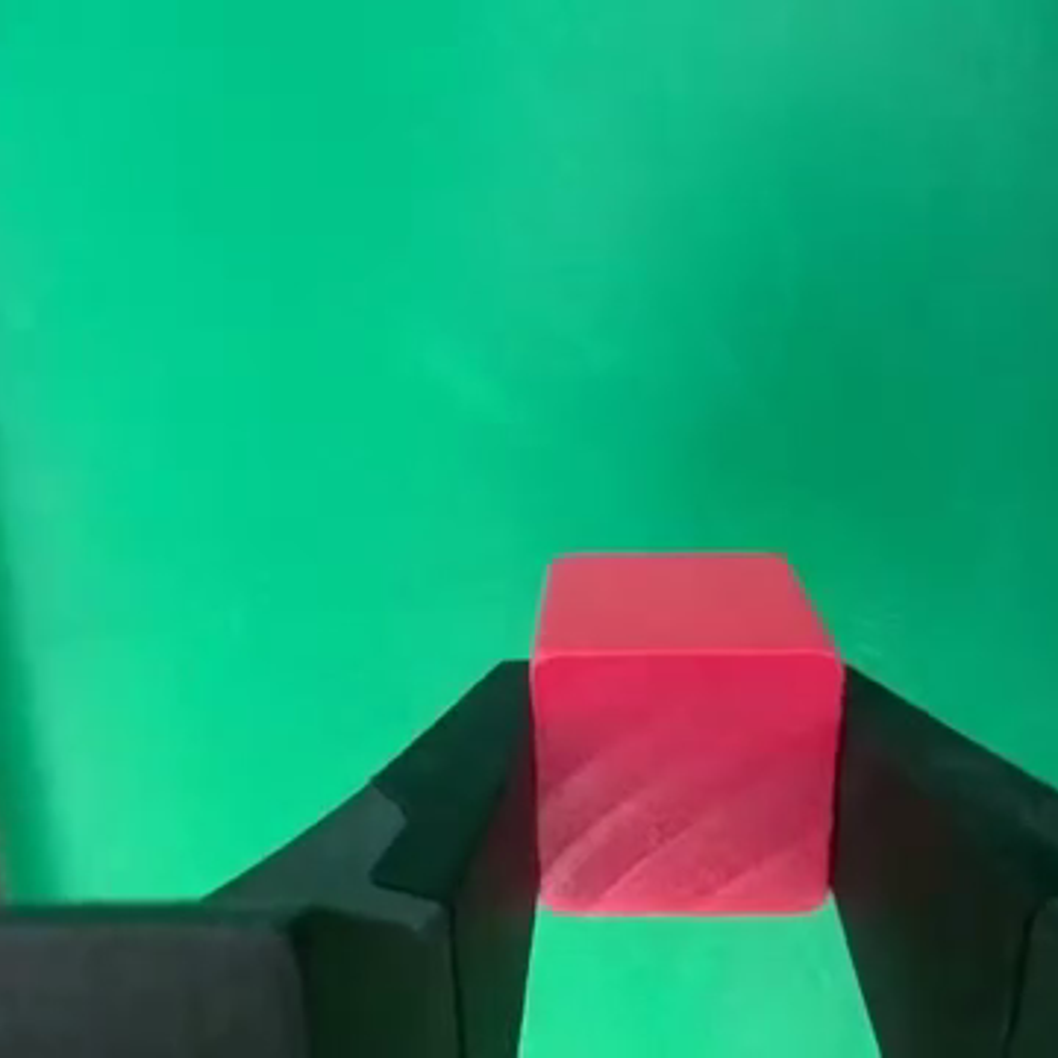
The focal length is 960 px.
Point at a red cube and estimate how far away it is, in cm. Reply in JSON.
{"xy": [686, 733], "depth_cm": 8.8}
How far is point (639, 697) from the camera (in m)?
0.087
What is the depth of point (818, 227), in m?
0.141
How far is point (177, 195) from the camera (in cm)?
15.9
